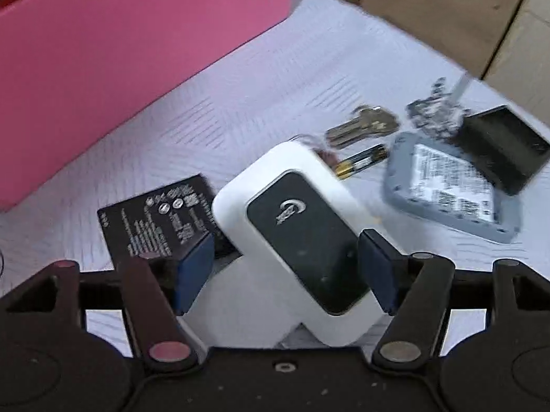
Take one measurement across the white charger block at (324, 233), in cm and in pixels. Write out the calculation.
True span ≈ 5.8 cm
Endpoints: (266, 284), (360, 203)
Span in the image = sqrt((360 - 266)^2 + (284 - 203)^2) = 124 px
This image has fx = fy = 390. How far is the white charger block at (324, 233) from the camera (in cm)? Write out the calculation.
Depth = focal length * true span / span in the image = 390 * 5.8 / 124 = 18.2 cm
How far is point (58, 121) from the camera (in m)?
0.186
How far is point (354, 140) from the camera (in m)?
0.249
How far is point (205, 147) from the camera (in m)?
0.233
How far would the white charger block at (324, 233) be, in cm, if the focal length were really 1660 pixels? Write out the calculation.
Depth = focal length * true span / span in the image = 1660 * 5.8 / 124 = 77.6 cm
